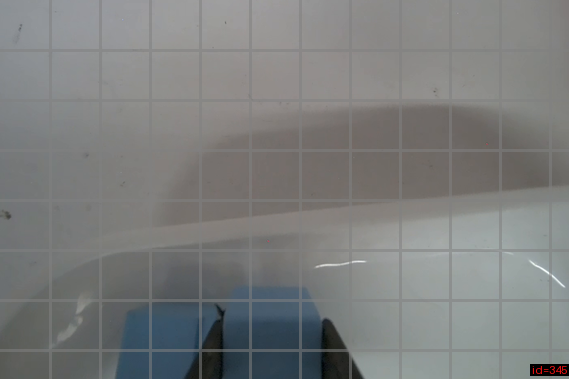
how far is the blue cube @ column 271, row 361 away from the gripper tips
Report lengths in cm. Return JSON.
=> {"answer_cm": 1.4}
